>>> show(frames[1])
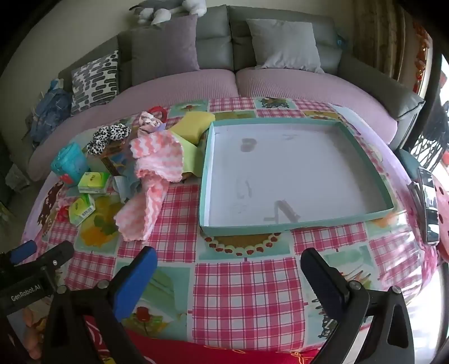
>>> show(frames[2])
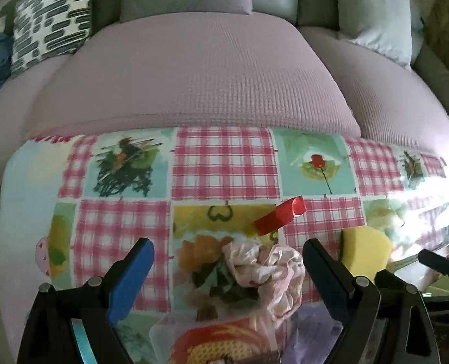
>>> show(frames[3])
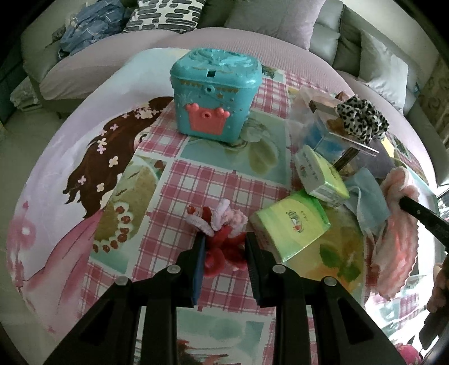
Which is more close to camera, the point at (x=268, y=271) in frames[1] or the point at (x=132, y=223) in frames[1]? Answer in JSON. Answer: {"result": "point at (x=268, y=271) in frames[1]"}
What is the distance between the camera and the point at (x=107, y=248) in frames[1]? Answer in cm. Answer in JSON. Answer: {"result_cm": 21}
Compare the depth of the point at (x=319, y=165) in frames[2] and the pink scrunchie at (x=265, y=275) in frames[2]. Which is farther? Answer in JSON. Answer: {"result": "point at (x=319, y=165) in frames[2]"}
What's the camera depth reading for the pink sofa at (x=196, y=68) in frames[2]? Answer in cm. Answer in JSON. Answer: {"result_cm": 31}
